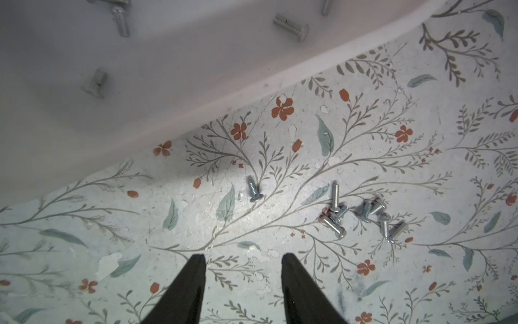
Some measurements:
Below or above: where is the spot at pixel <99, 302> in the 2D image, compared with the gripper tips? Below.
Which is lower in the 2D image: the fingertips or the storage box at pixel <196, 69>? The fingertips.
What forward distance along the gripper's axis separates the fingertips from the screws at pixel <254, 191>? 0.060m.
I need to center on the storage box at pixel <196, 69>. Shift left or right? Left.
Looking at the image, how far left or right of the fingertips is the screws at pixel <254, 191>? Right by 0.005m.
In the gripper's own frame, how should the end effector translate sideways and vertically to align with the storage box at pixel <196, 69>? Left by 0.035m; up by 0.084m.
